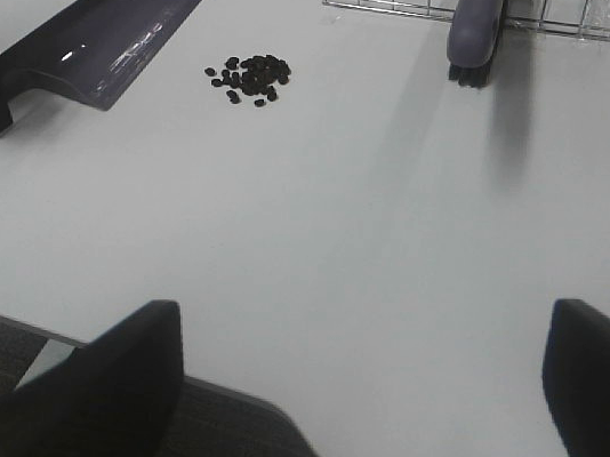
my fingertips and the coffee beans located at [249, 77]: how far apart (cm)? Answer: 43.9 centimeters
